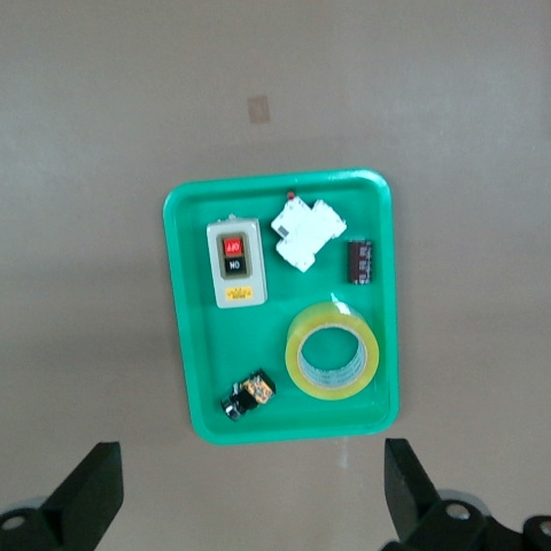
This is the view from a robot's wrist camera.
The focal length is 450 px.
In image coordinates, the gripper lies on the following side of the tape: left.
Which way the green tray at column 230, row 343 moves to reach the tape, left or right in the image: right.
